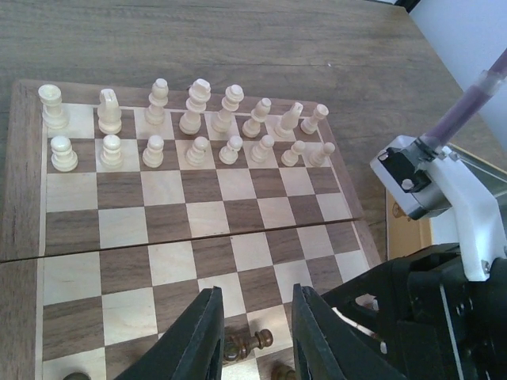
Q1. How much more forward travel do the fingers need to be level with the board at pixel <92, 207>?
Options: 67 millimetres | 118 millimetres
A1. 118 millimetres

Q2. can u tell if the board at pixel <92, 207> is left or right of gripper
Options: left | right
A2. left

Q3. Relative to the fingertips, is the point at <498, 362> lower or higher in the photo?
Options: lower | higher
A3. lower

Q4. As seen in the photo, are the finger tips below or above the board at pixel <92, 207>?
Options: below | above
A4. below

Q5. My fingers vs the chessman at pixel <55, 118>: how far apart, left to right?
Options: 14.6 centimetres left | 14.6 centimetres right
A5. 14.6 centimetres left

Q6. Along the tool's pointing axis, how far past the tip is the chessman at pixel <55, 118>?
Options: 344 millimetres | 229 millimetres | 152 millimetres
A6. 152 millimetres

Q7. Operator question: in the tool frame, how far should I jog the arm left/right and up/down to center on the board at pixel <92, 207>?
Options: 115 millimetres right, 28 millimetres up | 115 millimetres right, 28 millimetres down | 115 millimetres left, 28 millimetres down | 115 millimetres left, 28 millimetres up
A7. 115 millimetres left, 28 millimetres down

